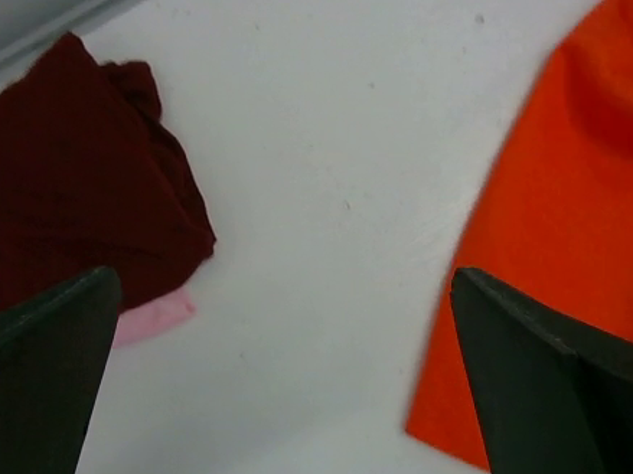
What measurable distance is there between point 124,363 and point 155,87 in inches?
8.89

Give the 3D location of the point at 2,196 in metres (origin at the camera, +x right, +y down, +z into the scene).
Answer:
(-0.236, -0.031, 0.412)

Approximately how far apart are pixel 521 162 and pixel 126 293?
1.014 ft

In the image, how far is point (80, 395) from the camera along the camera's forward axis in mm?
125

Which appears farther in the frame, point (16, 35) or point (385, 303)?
point (16, 35)

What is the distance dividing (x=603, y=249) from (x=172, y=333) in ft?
1.092

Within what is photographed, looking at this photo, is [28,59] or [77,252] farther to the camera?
[28,59]

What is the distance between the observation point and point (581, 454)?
0.082 m

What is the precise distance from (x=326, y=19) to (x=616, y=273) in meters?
0.293

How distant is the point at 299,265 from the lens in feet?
1.444

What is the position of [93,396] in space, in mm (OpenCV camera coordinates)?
(-53, 38, 133)

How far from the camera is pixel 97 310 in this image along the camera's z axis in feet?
0.444

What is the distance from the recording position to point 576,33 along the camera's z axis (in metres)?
0.415

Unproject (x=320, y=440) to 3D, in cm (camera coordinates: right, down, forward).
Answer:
(0.2, 15.3, 43.0)

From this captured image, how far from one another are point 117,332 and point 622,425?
42.9cm

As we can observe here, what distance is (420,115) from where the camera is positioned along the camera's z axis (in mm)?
435

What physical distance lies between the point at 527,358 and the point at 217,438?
38.3cm

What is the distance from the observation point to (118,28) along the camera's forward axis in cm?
47.0

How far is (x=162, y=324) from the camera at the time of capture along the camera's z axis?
44.9 centimetres

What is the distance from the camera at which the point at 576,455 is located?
8.4 cm

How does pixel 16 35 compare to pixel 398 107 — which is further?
pixel 16 35
